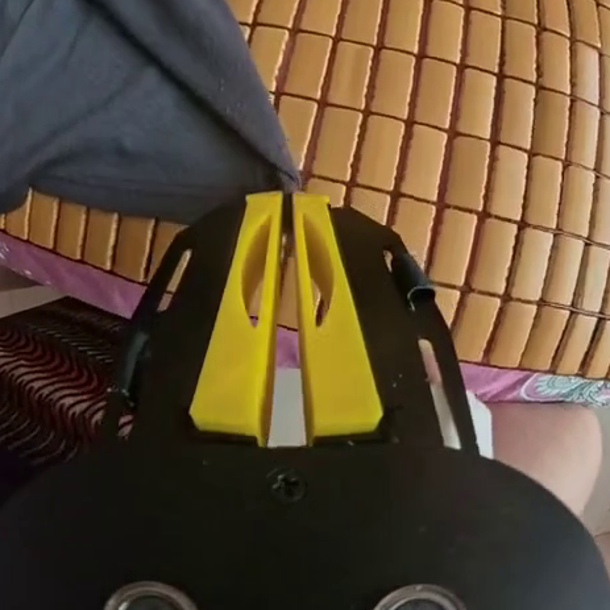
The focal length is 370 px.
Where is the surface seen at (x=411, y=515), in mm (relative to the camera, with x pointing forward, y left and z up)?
(50, -15, -32)

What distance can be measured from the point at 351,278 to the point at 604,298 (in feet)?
0.49

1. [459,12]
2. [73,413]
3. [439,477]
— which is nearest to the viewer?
[439,477]

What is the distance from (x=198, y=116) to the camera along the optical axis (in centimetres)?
13.6

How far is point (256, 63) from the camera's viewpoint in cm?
13.8

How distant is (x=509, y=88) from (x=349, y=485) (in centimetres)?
16.3

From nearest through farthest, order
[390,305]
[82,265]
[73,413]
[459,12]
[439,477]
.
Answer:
[439,477] → [390,305] → [459,12] → [82,265] → [73,413]

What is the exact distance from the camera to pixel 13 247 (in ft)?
0.56

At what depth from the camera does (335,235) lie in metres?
0.10

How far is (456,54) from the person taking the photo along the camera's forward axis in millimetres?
128

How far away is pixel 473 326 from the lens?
0.15 metres

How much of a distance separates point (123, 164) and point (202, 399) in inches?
4.90

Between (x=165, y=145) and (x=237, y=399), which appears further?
(x=165, y=145)

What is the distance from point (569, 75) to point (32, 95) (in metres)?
0.27

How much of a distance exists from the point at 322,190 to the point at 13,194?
0.525ft

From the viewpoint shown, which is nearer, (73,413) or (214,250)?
(214,250)

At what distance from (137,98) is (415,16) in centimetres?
13.3

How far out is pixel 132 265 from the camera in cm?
15.5

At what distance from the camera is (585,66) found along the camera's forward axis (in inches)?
4.81

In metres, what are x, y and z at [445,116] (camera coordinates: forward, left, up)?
(0.135, -0.062, 0.076)

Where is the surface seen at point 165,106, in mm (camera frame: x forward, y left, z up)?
(134, 61, 82)

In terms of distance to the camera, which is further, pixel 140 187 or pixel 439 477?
pixel 140 187

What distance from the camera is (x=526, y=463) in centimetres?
16.2
